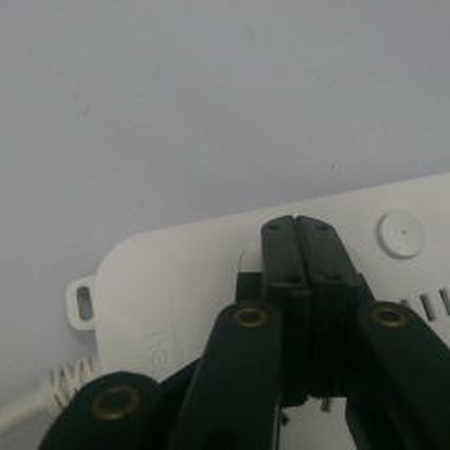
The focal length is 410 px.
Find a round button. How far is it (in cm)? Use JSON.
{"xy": [400, 229], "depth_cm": 12.2}
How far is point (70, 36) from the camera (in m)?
0.168
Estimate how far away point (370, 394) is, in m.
0.065
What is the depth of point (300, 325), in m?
0.073
